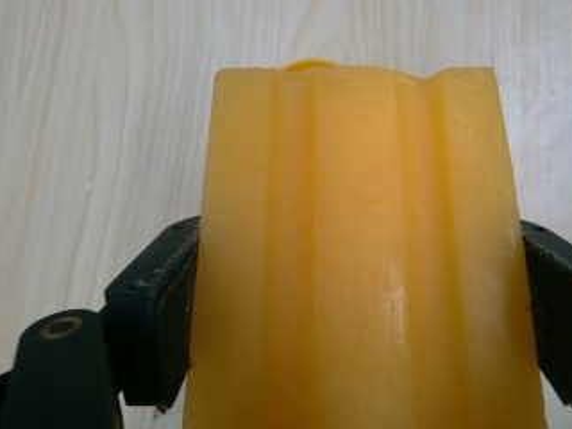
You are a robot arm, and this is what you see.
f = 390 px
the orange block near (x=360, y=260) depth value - 7.6 cm
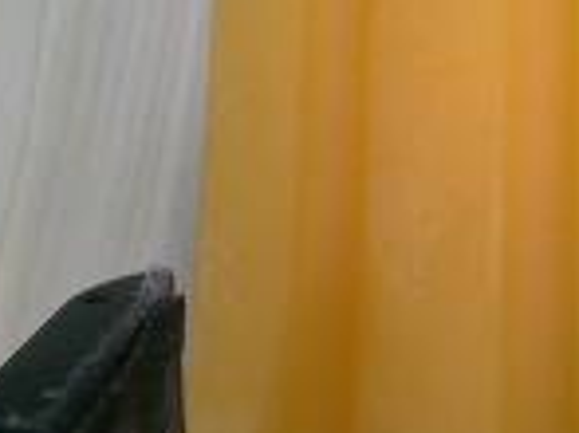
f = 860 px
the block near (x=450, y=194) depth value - 11.8 cm
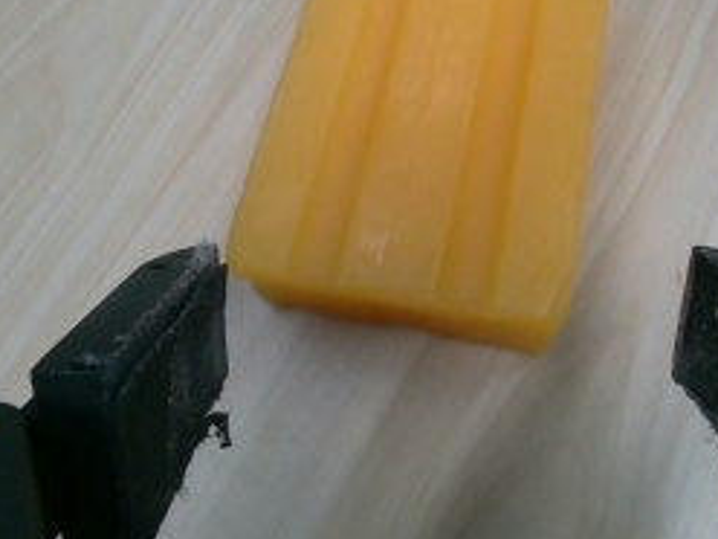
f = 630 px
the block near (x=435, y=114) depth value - 13.2 cm
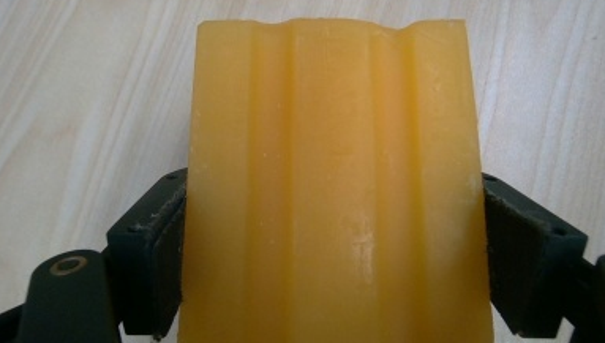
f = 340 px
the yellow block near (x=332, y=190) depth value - 7.7 cm
